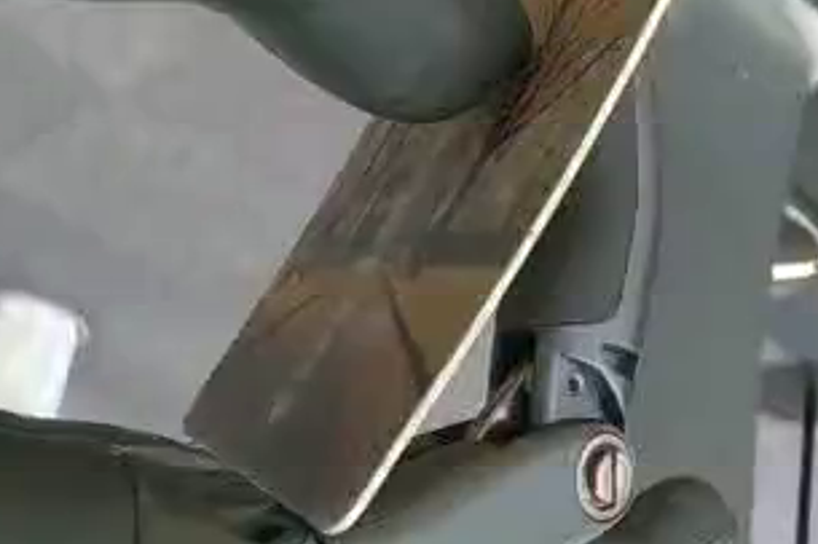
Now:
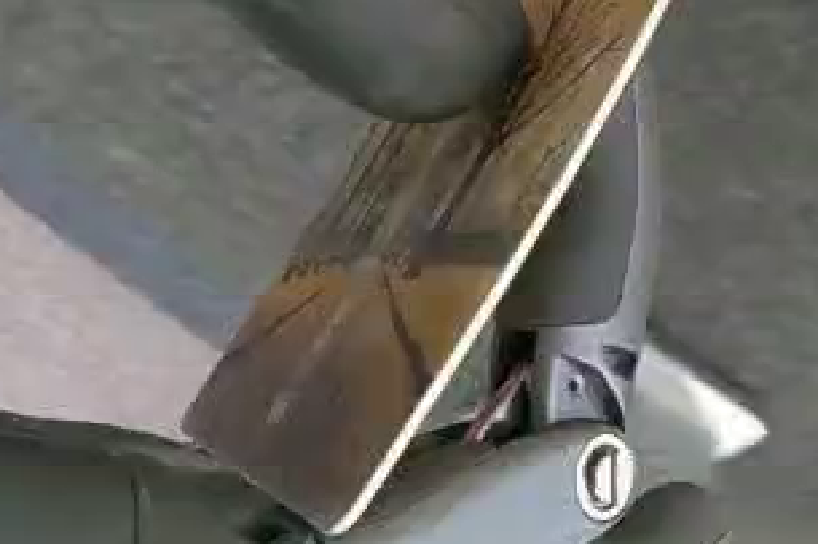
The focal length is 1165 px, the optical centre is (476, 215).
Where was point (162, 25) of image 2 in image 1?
out of view
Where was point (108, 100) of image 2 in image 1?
out of view
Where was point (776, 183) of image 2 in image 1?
out of view
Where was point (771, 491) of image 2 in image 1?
out of view
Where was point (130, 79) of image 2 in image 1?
out of view
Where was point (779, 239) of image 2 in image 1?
out of view
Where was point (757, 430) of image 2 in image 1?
out of view
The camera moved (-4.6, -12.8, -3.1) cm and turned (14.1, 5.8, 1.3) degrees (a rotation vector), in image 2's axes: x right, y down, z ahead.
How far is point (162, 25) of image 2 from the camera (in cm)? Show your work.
In image 1: out of view, so can't triangulate
Estimated depth: about 118.3 cm
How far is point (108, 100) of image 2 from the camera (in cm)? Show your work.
In image 1: out of view, so can't triangulate
Estimated depth: about 126.4 cm
